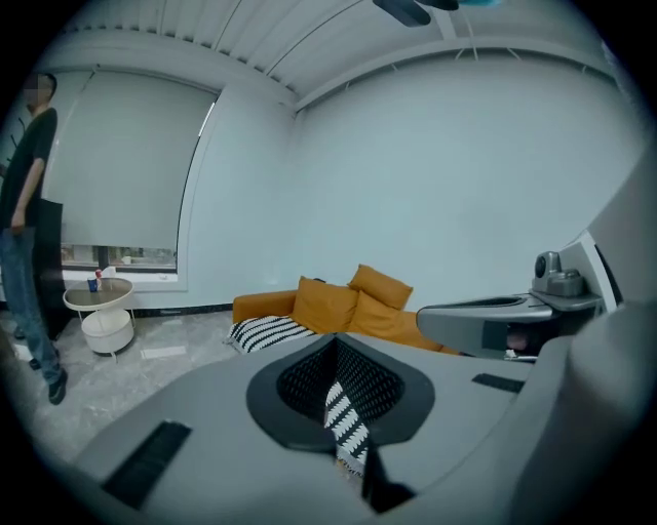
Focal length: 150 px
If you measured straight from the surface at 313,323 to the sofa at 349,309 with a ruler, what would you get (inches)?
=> 10.0
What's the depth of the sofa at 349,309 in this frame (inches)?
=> 32.2
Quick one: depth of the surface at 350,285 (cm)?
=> 88.0
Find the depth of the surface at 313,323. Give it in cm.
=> 90.1
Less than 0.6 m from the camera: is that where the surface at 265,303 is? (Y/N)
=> N.
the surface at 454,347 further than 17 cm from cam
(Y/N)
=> N.
